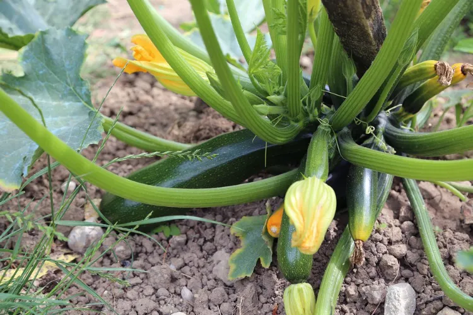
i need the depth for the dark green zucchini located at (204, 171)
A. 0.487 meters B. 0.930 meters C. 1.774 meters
B
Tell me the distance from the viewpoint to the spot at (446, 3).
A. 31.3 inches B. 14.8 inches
A
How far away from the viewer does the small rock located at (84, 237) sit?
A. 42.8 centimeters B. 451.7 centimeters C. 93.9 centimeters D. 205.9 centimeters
C
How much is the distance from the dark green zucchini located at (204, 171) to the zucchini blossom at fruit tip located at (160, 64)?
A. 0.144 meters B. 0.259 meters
A
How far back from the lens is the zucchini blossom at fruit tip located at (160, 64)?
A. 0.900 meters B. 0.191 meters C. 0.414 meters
A
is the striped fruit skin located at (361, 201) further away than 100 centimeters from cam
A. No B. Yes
A
